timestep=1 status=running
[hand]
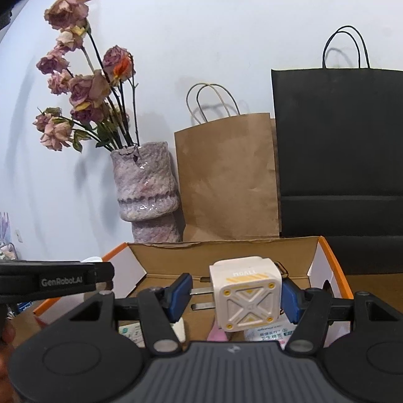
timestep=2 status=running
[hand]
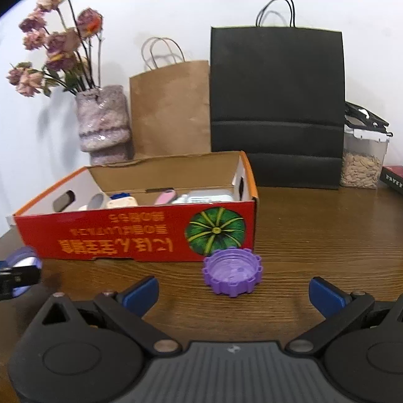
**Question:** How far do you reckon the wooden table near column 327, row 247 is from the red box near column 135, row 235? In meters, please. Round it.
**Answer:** 0.22 metres

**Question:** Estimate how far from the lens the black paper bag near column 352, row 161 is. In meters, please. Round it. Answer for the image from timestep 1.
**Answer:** 0.30 metres

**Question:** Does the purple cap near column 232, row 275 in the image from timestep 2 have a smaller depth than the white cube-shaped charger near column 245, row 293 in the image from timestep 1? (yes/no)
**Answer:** No

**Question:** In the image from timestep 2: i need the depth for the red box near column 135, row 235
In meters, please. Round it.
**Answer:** 0.23 metres

